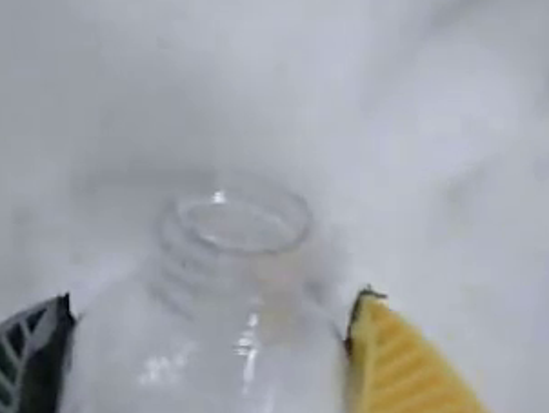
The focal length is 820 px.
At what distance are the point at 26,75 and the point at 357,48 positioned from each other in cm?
4.5

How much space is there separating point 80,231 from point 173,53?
0.032m

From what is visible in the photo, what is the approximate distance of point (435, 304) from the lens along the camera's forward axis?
14.0 cm

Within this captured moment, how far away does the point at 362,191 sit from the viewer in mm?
126

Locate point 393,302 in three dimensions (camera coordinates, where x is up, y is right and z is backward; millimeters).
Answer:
(-16, 19, -138)

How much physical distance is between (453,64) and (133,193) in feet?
0.160

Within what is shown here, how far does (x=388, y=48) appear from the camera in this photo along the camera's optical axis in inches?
4.50

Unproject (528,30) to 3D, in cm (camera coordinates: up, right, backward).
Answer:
(2.4, 3.3, -11.5)

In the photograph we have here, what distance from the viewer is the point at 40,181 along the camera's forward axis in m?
0.119

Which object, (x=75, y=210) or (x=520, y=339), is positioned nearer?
(x=75, y=210)

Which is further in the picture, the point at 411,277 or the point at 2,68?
the point at 411,277

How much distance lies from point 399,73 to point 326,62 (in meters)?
0.010

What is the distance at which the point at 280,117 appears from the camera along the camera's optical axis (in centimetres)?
11.8

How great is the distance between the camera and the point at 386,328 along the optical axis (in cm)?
12.2

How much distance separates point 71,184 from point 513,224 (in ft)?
0.222

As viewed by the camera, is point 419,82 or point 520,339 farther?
point 520,339

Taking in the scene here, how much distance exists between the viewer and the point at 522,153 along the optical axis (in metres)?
0.126

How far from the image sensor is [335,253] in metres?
0.131

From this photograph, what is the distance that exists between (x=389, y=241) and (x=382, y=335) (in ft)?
0.056

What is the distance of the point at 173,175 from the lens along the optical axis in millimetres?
121

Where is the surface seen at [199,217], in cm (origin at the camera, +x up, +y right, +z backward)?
(-0.2, -1.1, -12.2)
